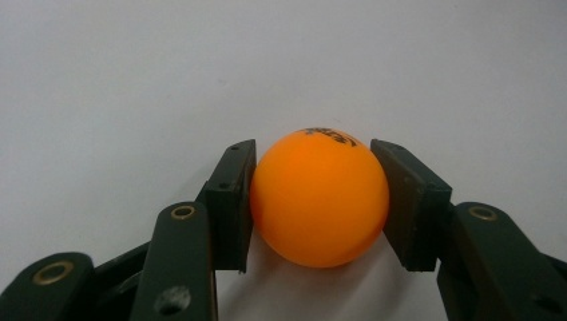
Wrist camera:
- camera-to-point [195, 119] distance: 5 inches
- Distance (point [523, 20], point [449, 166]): 4 inches
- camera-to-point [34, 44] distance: 6 inches
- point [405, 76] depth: 5 inches
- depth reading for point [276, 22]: 6 inches
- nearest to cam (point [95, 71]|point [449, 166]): Point [449, 166]
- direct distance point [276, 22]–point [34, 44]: 5 inches
